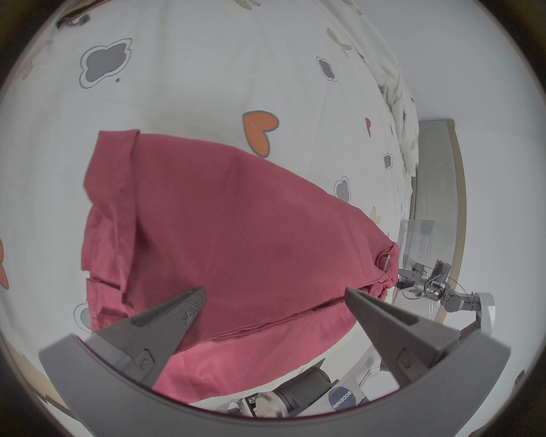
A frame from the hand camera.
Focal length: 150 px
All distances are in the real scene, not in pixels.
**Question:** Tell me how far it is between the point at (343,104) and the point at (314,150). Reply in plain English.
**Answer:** About 12.6 centimeters.

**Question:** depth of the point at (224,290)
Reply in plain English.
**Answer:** About 8.7 centimeters from the camera.

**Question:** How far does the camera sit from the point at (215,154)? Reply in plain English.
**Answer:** Depth: 8.0 centimeters.

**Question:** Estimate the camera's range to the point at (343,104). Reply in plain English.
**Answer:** The depth is 18.0 centimeters.

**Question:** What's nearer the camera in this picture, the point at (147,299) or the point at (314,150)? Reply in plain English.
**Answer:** The nearer one is the point at (147,299).

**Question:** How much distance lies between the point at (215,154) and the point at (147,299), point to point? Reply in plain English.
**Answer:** About 9.5 centimeters, straight-line.

